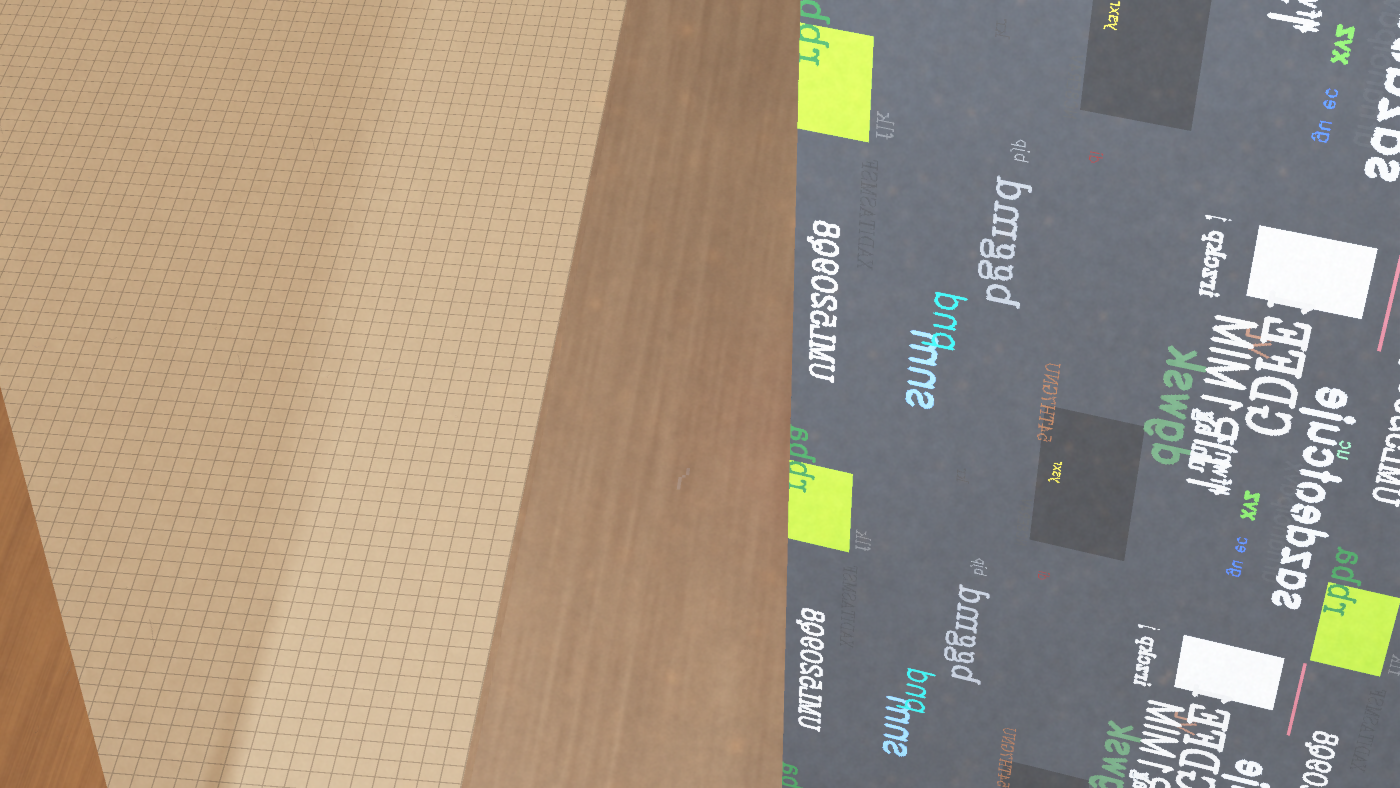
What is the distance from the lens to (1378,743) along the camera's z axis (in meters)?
0.41

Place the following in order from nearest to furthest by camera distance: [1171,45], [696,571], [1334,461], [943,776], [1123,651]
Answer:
[1171,45] < [1334,461] < [1123,651] < [943,776] < [696,571]

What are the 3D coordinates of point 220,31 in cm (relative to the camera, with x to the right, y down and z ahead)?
(-33.7, -25.5, 187.9)

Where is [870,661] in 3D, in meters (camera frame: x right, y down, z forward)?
(0.028, 0.044, 0.436)

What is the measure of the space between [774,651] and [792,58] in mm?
202

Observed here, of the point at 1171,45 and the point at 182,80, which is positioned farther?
the point at 182,80

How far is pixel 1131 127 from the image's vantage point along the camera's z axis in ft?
1.14

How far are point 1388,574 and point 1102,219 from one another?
0.07 meters

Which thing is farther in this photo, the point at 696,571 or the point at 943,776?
the point at 696,571

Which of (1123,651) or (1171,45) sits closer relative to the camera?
(1171,45)

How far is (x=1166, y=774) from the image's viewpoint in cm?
43.2

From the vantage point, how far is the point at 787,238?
2.139 ft

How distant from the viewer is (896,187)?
36.6cm

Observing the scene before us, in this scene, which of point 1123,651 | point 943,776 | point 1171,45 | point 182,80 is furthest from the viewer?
point 182,80

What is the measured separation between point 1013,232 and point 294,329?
1.33m

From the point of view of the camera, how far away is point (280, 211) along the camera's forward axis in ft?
5.71

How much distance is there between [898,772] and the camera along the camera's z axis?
454 mm

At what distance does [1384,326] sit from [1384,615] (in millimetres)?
56

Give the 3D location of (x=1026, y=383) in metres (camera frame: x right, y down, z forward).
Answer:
(0.047, -0.002, 0.383)

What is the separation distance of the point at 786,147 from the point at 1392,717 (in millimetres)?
304

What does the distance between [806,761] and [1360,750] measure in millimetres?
96

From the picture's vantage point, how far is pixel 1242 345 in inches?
14.39

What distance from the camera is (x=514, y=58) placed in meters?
1.85
